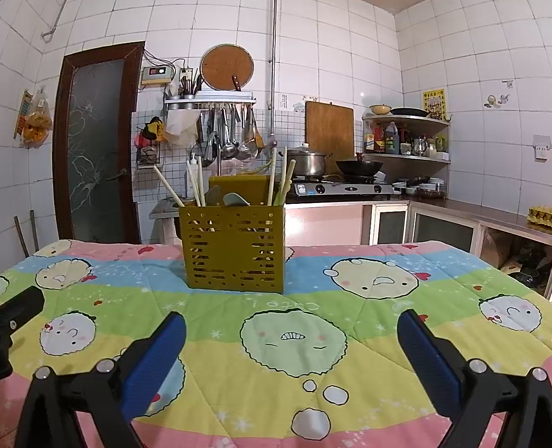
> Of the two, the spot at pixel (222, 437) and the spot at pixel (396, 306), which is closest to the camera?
the spot at pixel (222, 437)
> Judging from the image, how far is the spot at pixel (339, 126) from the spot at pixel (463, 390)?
6.7 ft
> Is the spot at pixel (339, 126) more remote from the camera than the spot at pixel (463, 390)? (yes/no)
yes
